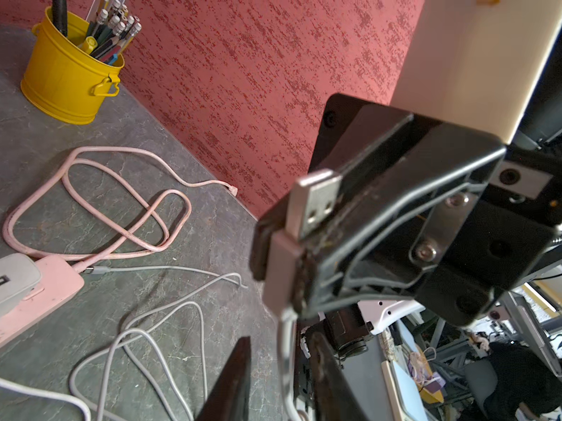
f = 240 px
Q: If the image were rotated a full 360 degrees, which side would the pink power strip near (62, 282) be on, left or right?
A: Left.
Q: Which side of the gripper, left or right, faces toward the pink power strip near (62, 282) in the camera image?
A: Left.
